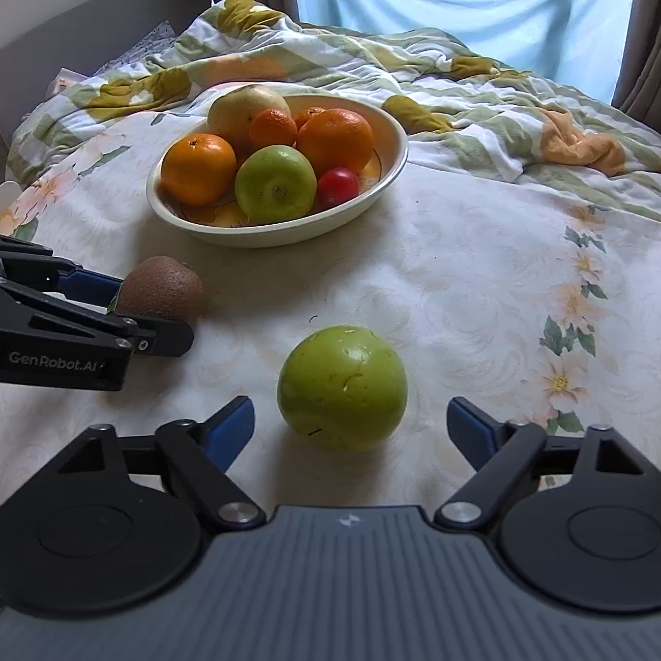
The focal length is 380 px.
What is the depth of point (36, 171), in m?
0.733
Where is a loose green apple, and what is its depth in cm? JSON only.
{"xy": [343, 387], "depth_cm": 12.0}
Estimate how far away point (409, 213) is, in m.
0.254
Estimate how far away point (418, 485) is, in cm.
15.4
